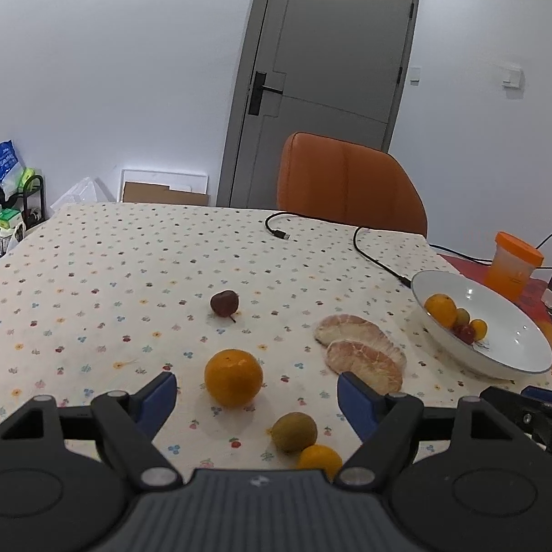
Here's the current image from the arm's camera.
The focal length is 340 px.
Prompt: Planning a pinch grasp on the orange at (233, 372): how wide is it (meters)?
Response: 0.037 meters

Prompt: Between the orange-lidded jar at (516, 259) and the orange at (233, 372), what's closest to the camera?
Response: Going with the orange.

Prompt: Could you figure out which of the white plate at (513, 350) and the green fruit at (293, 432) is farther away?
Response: It's the white plate.

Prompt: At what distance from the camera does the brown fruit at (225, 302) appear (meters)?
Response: 0.297 meters.

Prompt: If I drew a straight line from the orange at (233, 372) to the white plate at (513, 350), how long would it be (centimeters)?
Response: Roughly 35.2 centimeters.

